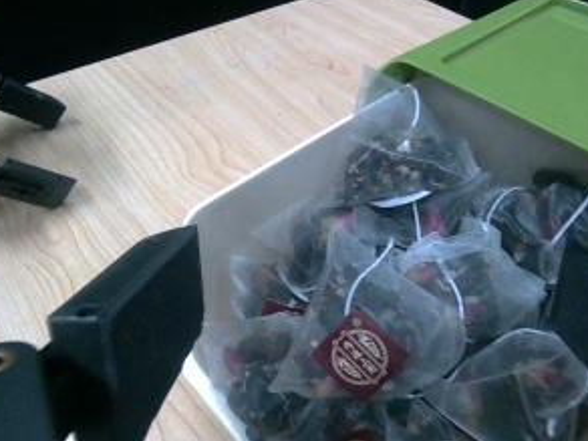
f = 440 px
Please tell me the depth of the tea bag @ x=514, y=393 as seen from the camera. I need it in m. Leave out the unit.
0.126
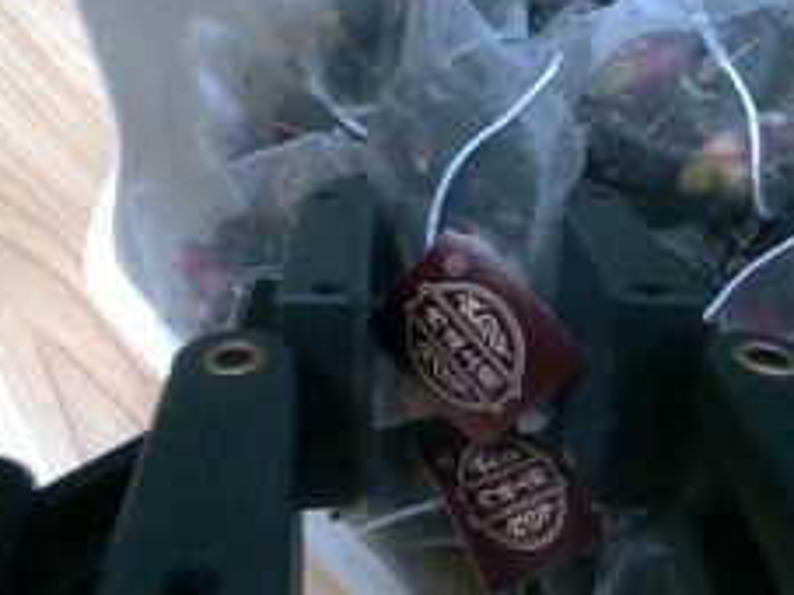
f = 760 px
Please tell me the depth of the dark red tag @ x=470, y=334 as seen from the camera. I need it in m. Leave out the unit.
0.082
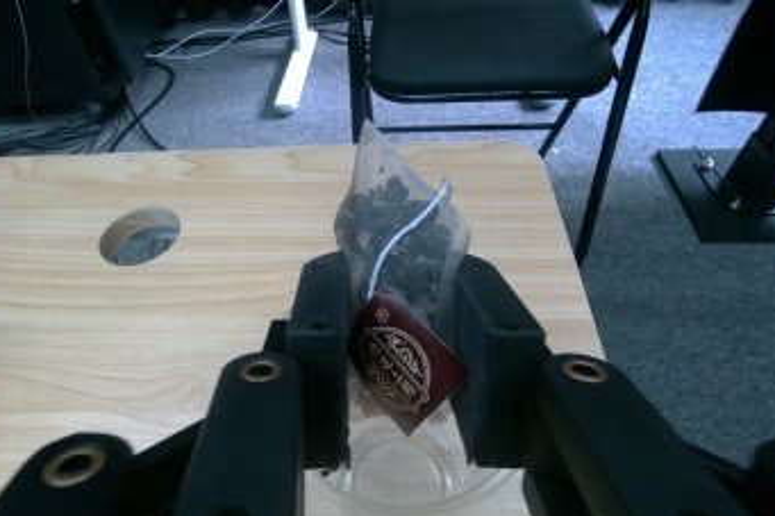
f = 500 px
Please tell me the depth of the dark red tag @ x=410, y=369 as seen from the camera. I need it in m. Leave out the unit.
0.088
